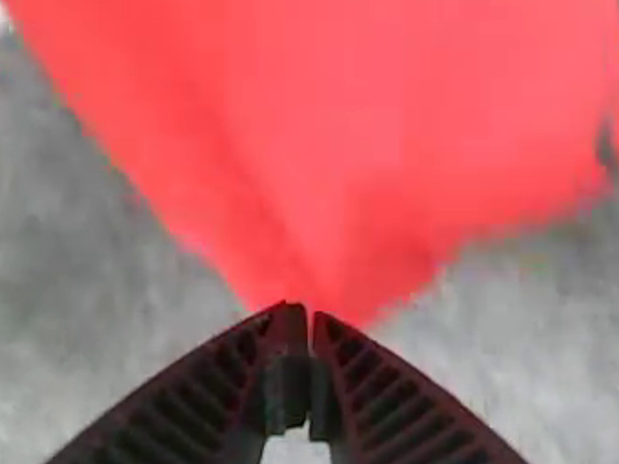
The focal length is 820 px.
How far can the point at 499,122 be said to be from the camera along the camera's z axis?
0.162 meters

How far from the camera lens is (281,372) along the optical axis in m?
0.120

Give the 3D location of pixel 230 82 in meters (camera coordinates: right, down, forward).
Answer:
(-0.016, -0.029, 0.162)

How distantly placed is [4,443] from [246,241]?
0.254 ft

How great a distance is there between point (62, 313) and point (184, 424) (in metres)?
0.088

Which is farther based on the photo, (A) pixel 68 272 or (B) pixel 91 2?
(A) pixel 68 272

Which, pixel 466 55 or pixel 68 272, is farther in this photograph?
pixel 68 272

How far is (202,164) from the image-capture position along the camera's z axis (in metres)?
0.169

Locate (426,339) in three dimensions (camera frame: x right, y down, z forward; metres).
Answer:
(0.026, 0.024, 0.182)

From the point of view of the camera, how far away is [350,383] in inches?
4.57

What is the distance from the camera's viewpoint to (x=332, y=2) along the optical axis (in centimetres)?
15.5

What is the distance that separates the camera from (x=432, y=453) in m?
0.098

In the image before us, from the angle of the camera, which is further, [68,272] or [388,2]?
[68,272]

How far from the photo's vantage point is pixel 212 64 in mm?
161

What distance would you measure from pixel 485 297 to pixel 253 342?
71 millimetres

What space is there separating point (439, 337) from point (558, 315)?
0.086 ft

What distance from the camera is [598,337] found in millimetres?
180

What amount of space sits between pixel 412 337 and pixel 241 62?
0.232 ft

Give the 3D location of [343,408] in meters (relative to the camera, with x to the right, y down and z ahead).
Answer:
(0.004, 0.023, 0.108)

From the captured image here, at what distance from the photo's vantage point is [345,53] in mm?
158

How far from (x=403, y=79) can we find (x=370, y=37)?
0.010 meters
